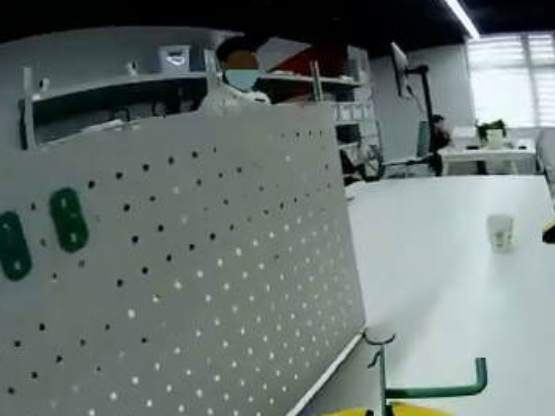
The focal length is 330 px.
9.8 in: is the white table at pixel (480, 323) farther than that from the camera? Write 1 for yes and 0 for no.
1
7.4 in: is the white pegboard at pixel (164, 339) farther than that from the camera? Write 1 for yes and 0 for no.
1
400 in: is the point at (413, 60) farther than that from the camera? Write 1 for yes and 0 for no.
0
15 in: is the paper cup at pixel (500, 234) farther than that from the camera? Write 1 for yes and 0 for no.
1
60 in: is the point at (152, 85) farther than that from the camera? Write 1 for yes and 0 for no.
1
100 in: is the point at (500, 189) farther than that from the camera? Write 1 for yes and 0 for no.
0
